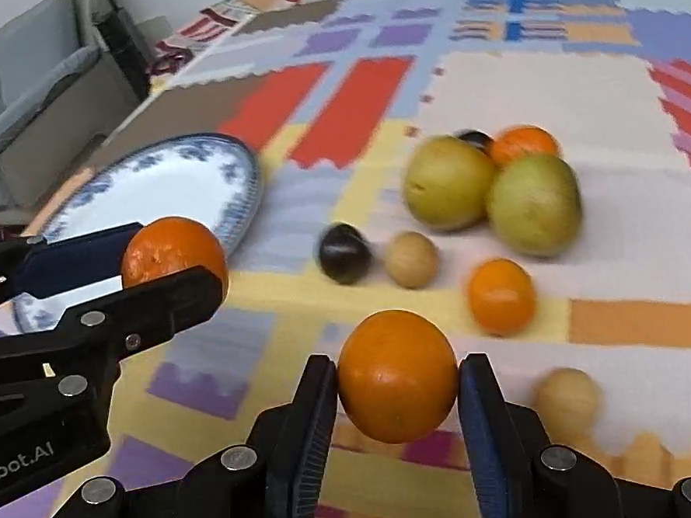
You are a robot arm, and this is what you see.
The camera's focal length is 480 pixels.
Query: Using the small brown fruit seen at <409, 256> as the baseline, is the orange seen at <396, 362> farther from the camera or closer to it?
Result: Closer
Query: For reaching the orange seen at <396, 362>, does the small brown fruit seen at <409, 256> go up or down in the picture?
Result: Down
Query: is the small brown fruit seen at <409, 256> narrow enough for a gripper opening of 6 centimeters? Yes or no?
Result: Yes
